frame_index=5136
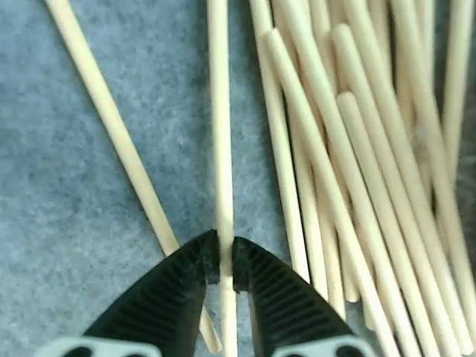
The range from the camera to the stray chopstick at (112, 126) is 0.112 meters.
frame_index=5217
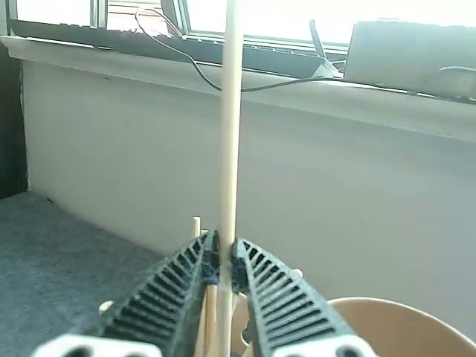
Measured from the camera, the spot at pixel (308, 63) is 0.321 meters away.
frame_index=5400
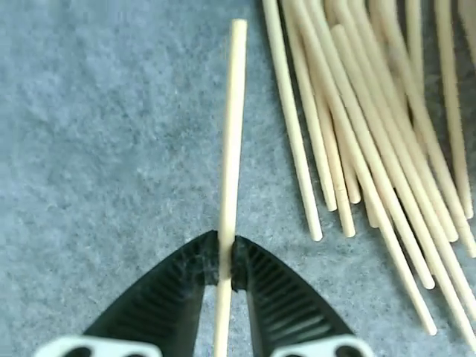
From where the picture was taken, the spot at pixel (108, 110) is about 0.155 meters away.
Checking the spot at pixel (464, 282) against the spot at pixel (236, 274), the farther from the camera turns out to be the spot at pixel (464, 282).
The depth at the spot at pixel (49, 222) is 0.164 meters.
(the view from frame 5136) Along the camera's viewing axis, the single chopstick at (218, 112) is 0.109 meters out.
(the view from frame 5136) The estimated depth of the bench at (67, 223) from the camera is 0.123 meters.
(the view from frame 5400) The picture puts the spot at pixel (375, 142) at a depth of 0.162 meters.
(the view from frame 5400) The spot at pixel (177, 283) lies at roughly 0.098 meters from the camera.
